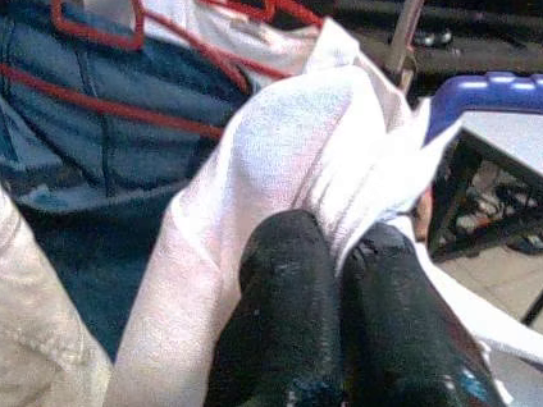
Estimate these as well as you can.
The surface at (22, 343) nearer to the lens than the surface at (209, 4)? Answer in JSON.

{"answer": true}

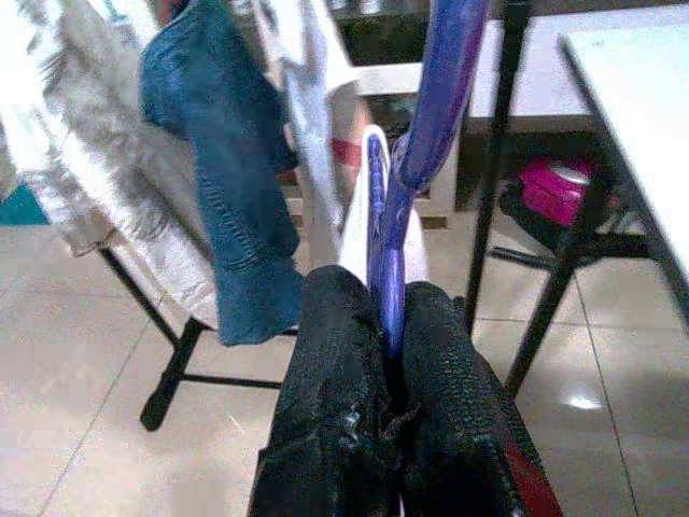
The surface at (40, 483) nearer to the lens than the surface at (672, 237)? Answer in JSON.

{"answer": false}

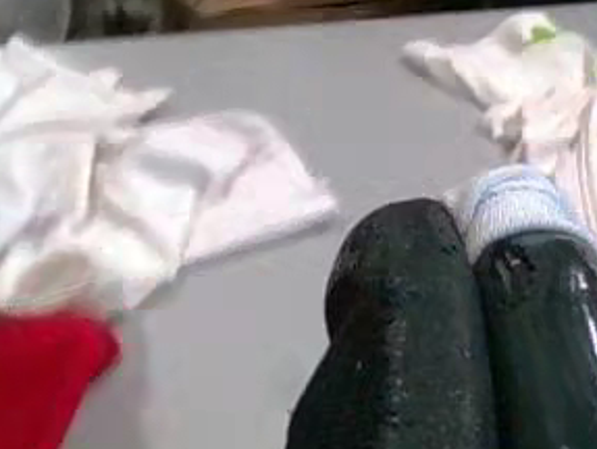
The surface at (437, 229) nearer to the lens than the surface at (310, 441)? Answer in JSON.

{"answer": false}

